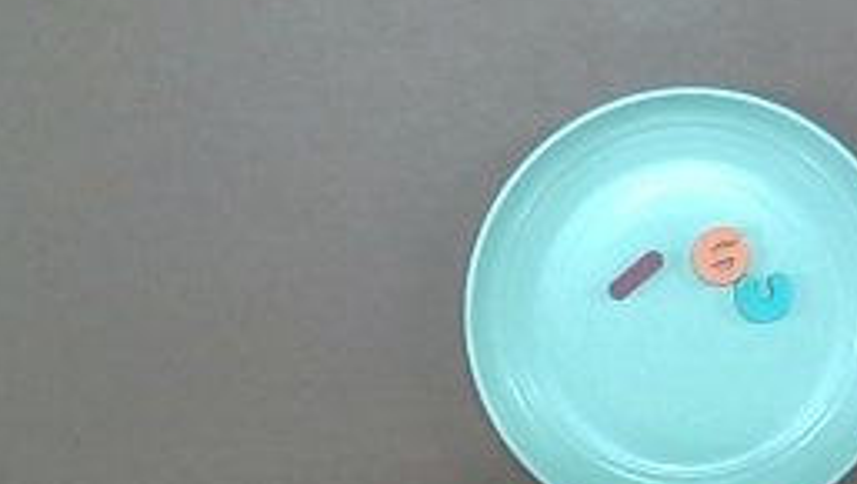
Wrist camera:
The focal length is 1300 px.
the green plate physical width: 0.20 meters.
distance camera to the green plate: 0.59 meters.
